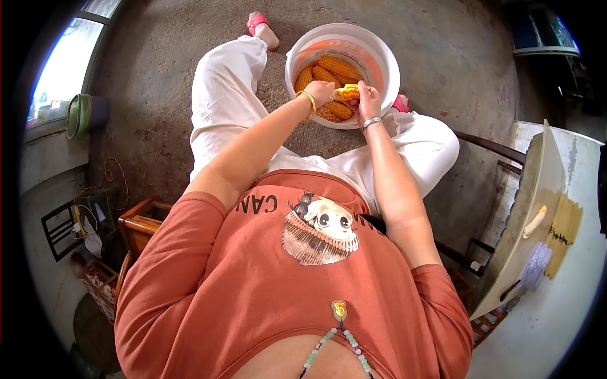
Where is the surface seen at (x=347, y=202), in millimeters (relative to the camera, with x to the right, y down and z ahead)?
(54, 17, 335)

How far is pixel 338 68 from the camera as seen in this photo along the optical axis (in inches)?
23.44

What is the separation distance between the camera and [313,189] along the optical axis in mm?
322

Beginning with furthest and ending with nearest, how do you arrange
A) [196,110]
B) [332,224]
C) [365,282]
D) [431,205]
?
[431,205] → [196,110] → [332,224] → [365,282]

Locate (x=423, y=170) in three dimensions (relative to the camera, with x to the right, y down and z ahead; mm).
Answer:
(238, -48, 384)

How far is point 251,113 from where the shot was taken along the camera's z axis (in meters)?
0.399

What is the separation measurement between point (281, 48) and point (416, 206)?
79.5 centimetres

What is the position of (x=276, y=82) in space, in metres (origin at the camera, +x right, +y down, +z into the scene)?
(-0.170, -0.460, 0.710)

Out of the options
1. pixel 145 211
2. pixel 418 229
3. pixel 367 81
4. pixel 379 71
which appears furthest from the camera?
pixel 145 211

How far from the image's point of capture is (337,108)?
672mm

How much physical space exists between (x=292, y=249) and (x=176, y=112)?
34.98 inches

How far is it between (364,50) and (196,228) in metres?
0.642

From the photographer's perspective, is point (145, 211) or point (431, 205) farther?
point (431, 205)

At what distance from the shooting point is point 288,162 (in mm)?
361

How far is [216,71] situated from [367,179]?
420 millimetres

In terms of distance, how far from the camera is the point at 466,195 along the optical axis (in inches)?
40.98

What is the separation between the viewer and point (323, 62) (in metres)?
0.579

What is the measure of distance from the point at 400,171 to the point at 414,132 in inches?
5.66

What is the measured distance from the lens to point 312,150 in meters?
0.832

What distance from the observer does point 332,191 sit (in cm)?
33.3

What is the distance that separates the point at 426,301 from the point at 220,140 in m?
0.459

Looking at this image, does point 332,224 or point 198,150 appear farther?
point 198,150

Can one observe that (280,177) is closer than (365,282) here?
No
